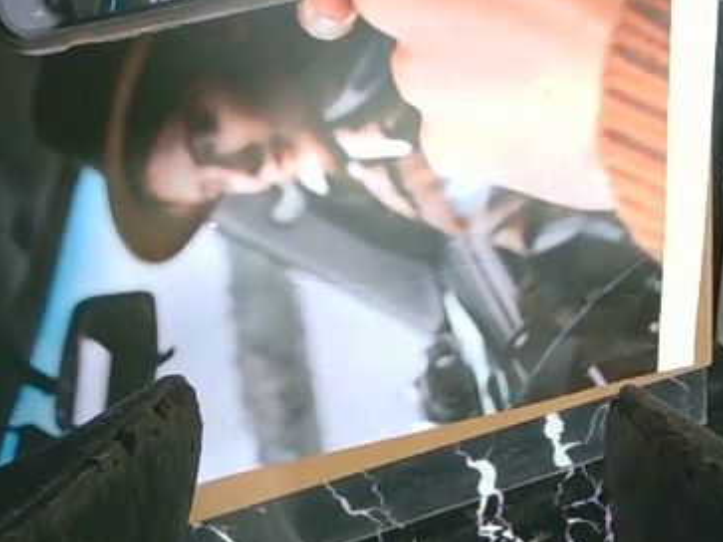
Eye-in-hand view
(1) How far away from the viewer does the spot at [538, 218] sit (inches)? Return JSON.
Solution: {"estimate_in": 11.9}
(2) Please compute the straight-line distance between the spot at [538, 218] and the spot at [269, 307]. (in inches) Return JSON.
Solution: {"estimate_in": 3.9}
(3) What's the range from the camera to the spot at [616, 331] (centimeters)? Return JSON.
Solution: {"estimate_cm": 32.6}
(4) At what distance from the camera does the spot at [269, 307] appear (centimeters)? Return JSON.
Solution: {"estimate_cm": 28.8}
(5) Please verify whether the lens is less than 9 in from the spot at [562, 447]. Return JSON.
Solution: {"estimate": false}
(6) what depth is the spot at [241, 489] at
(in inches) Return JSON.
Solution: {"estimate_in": 12.2}
